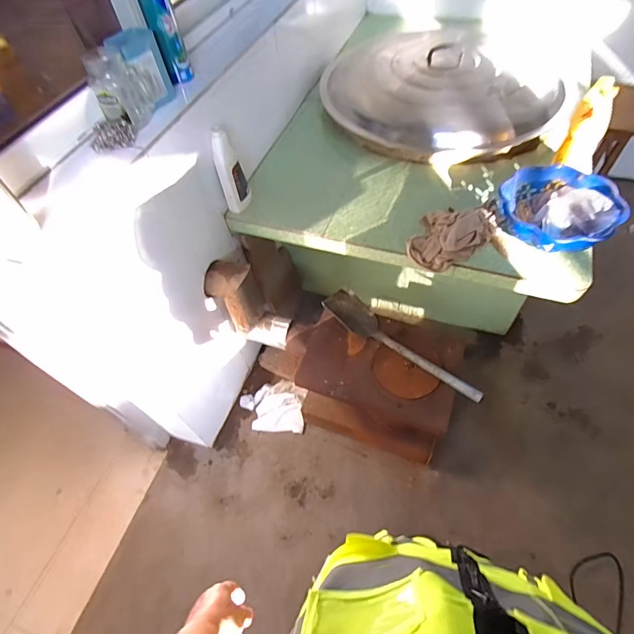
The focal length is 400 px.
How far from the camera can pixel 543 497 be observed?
1.321 metres

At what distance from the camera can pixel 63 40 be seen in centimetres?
99.3

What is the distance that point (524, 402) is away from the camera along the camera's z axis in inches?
56.73

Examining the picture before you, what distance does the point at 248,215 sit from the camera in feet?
3.650

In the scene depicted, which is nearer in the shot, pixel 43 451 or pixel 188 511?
pixel 188 511

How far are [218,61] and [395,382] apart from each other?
3.482 ft

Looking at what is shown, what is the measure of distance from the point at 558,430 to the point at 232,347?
118.6 centimetres

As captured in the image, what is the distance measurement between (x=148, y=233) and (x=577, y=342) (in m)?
1.649

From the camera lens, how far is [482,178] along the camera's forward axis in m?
1.111

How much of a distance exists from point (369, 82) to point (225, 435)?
1.302 metres

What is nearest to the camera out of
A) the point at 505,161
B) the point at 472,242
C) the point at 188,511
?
the point at 472,242

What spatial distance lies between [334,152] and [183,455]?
3.750 ft

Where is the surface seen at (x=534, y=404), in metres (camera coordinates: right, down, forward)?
(0.785, 0.317, 1.434)

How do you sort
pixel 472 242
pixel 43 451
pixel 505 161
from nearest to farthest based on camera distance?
pixel 472 242
pixel 505 161
pixel 43 451

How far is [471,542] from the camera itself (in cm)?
120.6

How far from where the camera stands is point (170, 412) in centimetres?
124.6

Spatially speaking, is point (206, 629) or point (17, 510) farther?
point (17, 510)

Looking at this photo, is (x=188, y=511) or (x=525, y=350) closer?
(x=188, y=511)

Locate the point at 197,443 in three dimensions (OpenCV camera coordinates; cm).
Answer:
(-40.6, 43.1, 135.1)

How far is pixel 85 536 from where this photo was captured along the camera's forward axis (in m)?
1.297

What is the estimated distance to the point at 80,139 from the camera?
77.3 centimetres

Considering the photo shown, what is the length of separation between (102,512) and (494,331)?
156.8 cm

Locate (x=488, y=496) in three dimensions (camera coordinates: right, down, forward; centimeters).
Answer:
(54.6, 57.2, 126.3)
